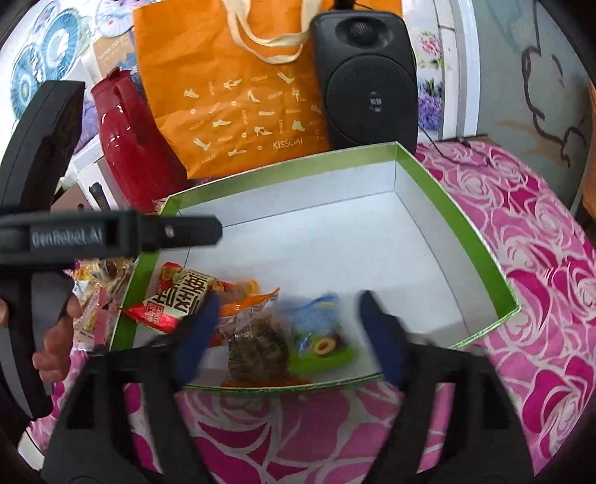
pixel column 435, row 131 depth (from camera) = 362 millimeters.
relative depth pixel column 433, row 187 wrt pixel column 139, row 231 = 94 millimeters.
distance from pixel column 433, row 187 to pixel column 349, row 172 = 99 millimeters.
